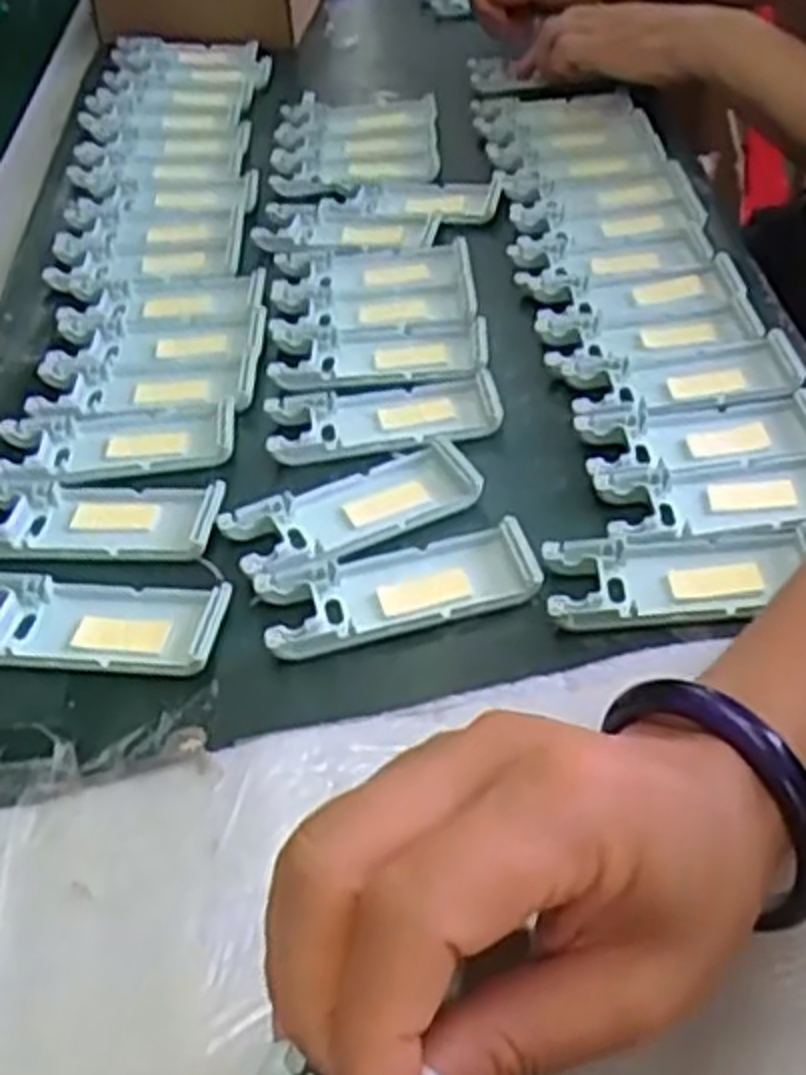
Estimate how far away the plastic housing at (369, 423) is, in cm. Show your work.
Edge pixels: (265, 441), (503, 407)
True size ≈ 11.2 cm
Size in the image = √((503 - 265)² + (441 - 407)²) = 240 px
Focal length ≈ 1120 px
Distance from the camera = focal length × true size / size in the image = 1120 × 11.2 / 240 = 52.3 cm
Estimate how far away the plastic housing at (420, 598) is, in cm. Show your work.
Edge pixels: (263, 636), (540, 565)
True size ≈ 11.1 cm
Size in the image = √((540 - 263)² + (636 - 565)²) = 286 px
Distance from the camera = focal length × true size / size in the image = 1120 × 11.1 / 286 = 43.5 cm
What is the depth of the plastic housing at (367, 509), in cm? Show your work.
Edge pixels: (240, 561), (482, 477)
True size ≈ 10.8 cm
Size in the image = √((482 - 240)² + (561 - 477)²) = 256 px
Distance from the camera = focal length × true size / size in the image = 1120 × 10.8 / 256 = 47.2 cm
